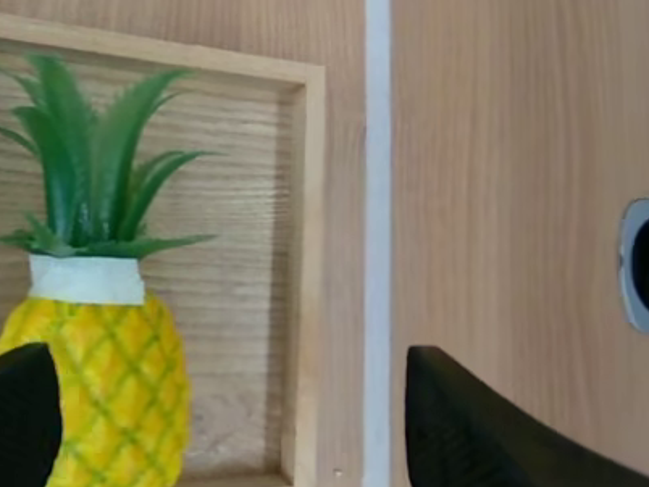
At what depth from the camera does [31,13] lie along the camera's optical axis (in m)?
0.214

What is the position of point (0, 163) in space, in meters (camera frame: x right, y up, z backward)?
(-0.107, 0.027, -0.202)

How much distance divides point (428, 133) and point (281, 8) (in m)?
0.084

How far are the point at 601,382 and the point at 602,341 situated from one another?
0.066 feet

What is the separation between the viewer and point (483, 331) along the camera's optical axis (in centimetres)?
28.6

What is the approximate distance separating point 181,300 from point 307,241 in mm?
50

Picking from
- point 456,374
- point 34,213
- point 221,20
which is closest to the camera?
point 456,374

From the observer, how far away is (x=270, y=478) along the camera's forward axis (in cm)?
22.9

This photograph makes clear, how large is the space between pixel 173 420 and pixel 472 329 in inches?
6.02

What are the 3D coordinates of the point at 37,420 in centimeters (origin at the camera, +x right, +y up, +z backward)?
(-4.9, -3.0, -10.8)

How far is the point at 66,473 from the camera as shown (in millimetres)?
157

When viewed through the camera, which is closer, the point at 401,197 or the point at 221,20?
the point at 221,20

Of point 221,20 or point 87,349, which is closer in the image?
point 87,349

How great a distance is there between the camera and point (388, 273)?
0.879 feet

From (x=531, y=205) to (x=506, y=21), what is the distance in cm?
9.0

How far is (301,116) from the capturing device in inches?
9.17

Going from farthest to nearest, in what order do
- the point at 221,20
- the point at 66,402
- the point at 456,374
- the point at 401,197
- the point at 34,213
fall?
the point at 401,197 > the point at 221,20 > the point at 34,213 > the point at 66,402 > the point at 456,374

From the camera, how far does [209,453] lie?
227mm

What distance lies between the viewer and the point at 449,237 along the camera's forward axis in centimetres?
28.1

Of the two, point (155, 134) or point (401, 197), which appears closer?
point (155, 134)

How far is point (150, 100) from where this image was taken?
0.176 metres

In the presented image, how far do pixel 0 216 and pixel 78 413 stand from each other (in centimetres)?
8.2

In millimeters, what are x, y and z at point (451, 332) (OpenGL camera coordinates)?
(55, -39, -280)
